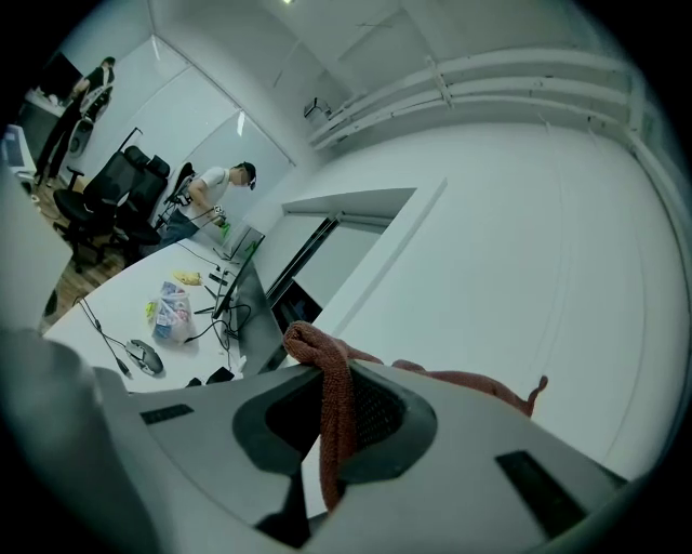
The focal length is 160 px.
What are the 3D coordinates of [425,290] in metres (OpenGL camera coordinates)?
(0.219, -0.028, -0.404)

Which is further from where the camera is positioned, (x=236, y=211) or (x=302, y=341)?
(x=236, y=211)

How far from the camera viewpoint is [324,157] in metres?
2.287

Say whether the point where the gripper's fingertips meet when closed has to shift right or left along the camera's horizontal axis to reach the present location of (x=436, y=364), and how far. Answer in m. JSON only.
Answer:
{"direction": "right", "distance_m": 0.208}

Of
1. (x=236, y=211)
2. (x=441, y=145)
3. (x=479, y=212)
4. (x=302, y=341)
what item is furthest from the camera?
(x=236, y=211)

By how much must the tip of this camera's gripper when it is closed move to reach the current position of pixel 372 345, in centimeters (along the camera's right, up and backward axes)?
(8.6, -11.9, -30.1)

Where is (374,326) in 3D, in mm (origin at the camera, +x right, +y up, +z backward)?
(88, -127, -436)

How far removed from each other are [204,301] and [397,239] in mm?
947

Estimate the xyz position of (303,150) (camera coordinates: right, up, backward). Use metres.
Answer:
(-0.603, 1.994, -2.104)

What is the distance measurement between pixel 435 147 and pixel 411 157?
16.6cm

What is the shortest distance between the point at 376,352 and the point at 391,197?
28.55 inches

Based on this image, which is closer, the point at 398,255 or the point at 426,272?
the point at 426,272

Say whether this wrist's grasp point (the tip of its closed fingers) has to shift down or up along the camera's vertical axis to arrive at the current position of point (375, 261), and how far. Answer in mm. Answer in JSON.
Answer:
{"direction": "up", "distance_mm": 115}

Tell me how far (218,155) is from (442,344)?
9.439 feet

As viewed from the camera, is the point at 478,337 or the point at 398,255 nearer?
the point at 478,337

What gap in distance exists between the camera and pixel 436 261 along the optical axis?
0.427 meters

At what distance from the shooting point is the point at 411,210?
55.9cm

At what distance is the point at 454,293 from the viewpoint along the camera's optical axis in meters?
0.353

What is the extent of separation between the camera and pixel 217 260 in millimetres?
1338

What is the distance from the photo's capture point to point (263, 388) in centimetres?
6.1

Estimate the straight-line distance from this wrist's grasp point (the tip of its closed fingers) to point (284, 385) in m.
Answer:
0.044

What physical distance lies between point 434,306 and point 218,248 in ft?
7.335

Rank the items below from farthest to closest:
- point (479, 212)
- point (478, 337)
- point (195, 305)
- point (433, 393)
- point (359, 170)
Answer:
point (359, 170) > point (195, 305) > point (479, 212) > point (478, 337) > point (433, 393)

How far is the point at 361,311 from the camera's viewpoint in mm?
486

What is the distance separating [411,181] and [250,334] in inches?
38.42

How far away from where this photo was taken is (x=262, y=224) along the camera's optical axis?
221.1 cm

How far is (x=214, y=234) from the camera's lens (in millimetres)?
1840
